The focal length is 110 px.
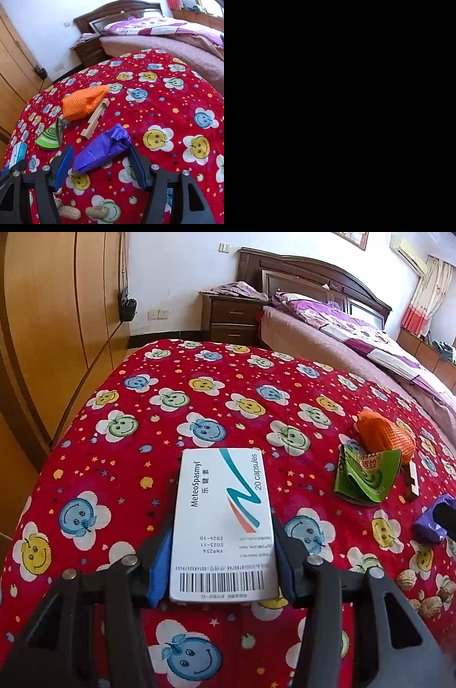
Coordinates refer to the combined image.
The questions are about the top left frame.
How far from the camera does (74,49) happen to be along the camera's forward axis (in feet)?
4.471

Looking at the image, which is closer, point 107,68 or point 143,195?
point 143,195

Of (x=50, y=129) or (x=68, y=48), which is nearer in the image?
(x=50, y=129)

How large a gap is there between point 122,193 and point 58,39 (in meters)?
2.074

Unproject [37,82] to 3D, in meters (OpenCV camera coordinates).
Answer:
(-0.945, -0.395, 1.135)

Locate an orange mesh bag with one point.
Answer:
[83,103]

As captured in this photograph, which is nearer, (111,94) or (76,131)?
(76,131)

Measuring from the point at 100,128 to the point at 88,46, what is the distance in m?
1.657

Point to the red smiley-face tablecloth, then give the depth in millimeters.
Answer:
(166,106), 141 millimeters

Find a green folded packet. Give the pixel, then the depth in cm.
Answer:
(51, 136), 16.9 cm

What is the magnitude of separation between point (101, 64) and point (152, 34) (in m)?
0.819

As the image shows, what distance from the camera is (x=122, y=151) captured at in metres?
0.110

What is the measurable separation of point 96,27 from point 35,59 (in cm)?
115.9

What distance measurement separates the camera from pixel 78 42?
4.655 ft

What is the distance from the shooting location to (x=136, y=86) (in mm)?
193

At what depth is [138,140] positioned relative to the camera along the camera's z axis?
0.123m

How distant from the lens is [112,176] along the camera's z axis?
10.4 centimetres

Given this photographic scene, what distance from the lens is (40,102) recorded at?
12.51 inches

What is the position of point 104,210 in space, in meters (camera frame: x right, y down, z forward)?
(-0.004, 0.100, 0.077)

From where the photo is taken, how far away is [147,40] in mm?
712

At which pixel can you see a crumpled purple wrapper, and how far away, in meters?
(102, 149), 0.110 meters
